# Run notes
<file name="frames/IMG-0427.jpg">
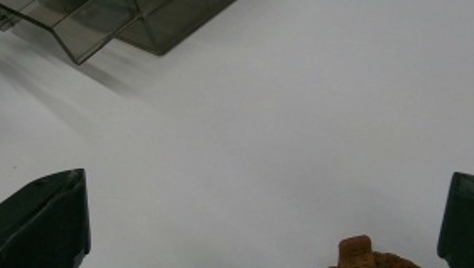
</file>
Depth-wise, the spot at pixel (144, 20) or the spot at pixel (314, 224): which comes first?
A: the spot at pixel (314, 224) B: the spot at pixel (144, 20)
A: the spot at pixel (314, 224)
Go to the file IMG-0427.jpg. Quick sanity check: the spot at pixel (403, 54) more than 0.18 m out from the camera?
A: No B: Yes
B: Yes
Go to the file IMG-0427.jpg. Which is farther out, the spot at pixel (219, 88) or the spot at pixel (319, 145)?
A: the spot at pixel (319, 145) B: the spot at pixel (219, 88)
B: the spot at pixel (219, 88)
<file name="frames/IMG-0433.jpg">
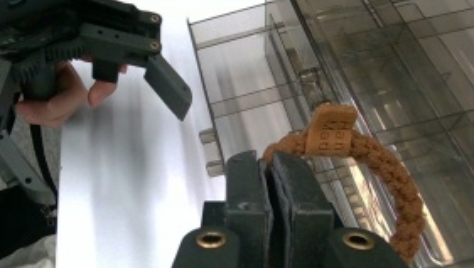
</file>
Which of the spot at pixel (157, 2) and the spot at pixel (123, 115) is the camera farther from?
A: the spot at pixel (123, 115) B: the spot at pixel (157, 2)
B: the spot at pixel (157, 2)
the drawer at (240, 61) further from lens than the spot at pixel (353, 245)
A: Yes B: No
A: Yes
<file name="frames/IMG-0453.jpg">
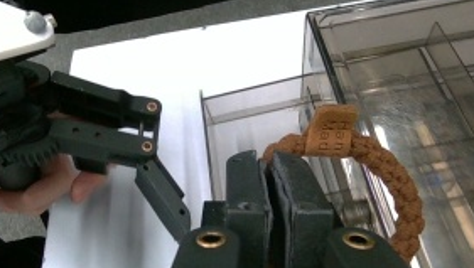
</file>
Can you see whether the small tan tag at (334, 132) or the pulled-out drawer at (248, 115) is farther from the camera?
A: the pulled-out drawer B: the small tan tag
A: the pulled-out drawer
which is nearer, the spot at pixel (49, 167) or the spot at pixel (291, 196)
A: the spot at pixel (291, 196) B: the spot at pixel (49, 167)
A: the spot at pixel (291, 196)
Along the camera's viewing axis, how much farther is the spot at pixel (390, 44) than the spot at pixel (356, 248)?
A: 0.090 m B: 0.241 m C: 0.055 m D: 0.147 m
D: 0.147 m
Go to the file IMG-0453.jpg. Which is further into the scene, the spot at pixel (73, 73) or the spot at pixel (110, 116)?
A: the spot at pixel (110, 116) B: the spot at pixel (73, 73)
B: the spot at pixel (73, 73)
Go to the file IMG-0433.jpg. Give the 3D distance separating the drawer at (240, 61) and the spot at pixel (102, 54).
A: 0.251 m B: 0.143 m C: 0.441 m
B: 0.143 m
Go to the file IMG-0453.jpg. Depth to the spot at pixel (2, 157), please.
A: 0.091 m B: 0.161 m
B: 0.161 m
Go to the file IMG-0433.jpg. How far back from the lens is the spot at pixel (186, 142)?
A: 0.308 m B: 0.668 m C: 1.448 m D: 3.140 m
A: 0.308 m
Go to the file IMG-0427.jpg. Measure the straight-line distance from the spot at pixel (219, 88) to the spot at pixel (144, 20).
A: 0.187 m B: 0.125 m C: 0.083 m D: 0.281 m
C: 0.083 m
